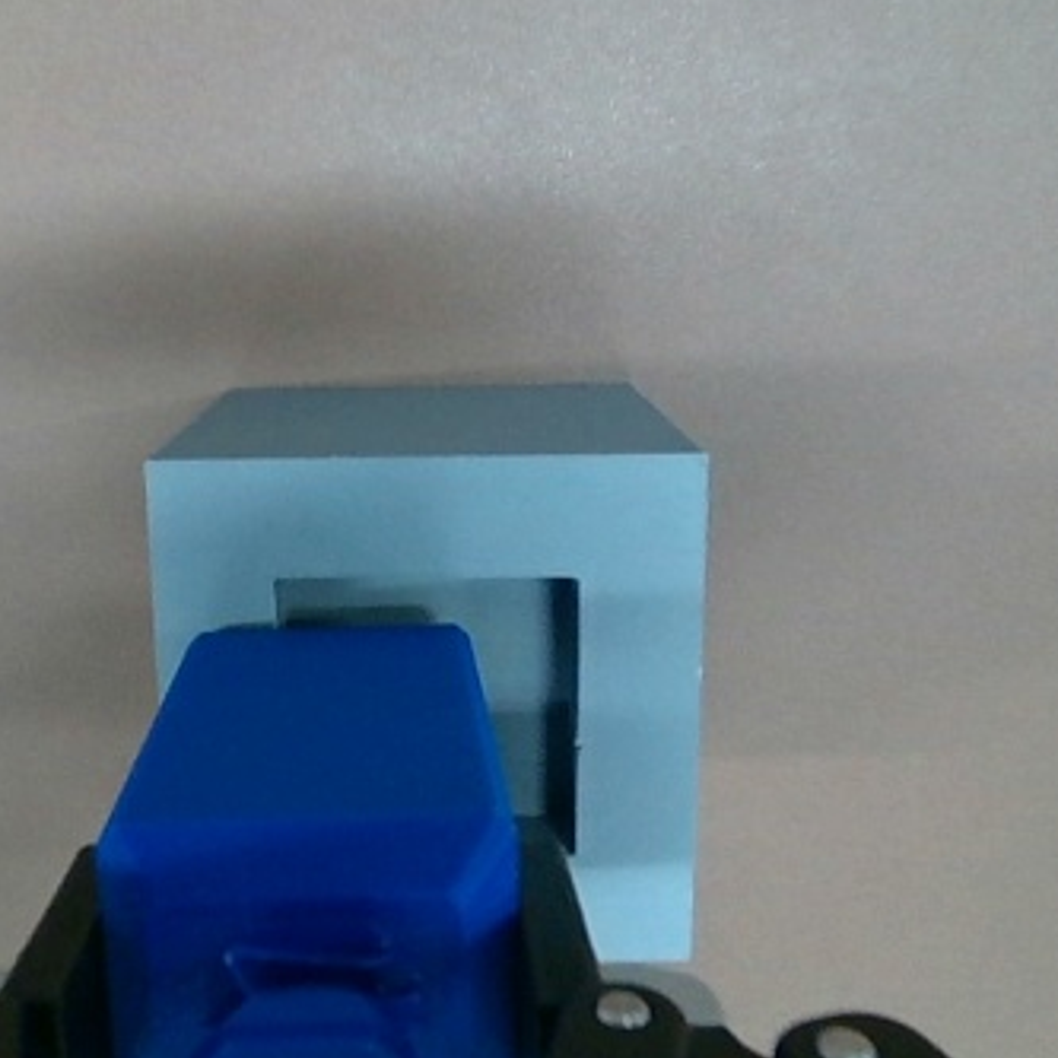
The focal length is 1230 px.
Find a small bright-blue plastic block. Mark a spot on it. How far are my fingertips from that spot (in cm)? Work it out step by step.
Where the fingertips would meet: pixel (331, 874), depth ~ 15.5 cm
Small bright-blue plastic block: pixel (306, 849), depth ~ 13.3 cm
Forward = object depth - fingertip depth = 13.3 - 15.5 = -2.2 cm
Right of the fingertips ~ -0.1 cm
Down from the fingertips ~ -1.0 cm
Total distance = sqrt(forward**2 + right**2 + down**2) = sqrt((-2.2)**2 + (-0.1)**2 + (-1.0)**2) = 2.4 cm
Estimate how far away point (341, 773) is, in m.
0.147
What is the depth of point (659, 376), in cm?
27.4
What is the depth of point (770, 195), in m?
0.266
